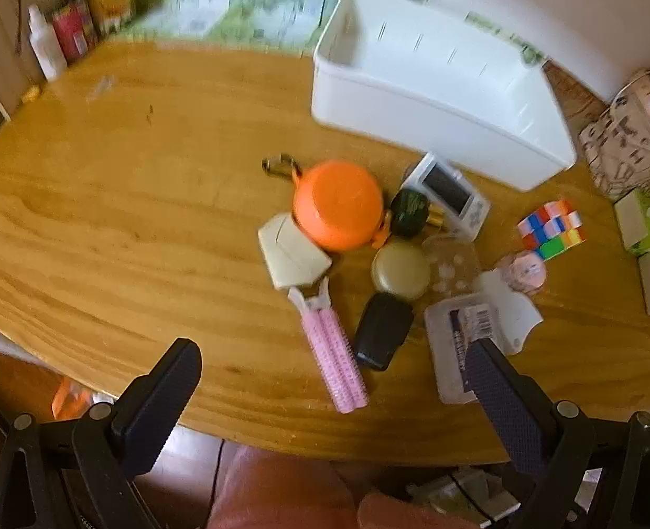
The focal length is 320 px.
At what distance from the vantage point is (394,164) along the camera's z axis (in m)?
0.324

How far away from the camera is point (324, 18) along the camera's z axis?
391 millimetres

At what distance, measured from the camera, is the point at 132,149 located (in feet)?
0.921

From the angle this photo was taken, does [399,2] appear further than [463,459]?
Yes

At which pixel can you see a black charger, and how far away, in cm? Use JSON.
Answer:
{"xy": [382, 330], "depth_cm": 23.9}

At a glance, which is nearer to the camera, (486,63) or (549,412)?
(549,412)

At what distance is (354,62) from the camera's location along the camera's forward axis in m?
0.373

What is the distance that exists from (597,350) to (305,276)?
1.271 feet

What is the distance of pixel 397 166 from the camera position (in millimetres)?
324

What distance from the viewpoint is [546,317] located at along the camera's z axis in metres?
0.296

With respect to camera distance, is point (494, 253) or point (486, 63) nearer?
point (494, 253)

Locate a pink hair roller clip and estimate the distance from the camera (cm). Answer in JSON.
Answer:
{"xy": [333, 358], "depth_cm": 23.4}

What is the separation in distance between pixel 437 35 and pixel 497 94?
139 millimetres

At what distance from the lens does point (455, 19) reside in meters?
0.339

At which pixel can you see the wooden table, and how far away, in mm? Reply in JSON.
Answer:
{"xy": [94, 214], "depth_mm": 251}

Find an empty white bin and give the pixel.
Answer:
(440, 93)

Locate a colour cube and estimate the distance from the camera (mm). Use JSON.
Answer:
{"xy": [552, 230], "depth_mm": 278}

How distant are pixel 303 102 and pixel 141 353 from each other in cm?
30.5

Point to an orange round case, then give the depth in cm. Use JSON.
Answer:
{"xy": [337, 204], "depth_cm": 24.6}

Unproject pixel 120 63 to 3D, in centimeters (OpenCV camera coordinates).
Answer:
(-29.4, -28.0, 32.2)

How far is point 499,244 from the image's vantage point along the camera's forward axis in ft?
1.033

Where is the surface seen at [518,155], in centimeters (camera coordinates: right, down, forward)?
(20.7, -11.5, 28.5)

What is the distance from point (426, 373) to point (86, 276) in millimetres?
313
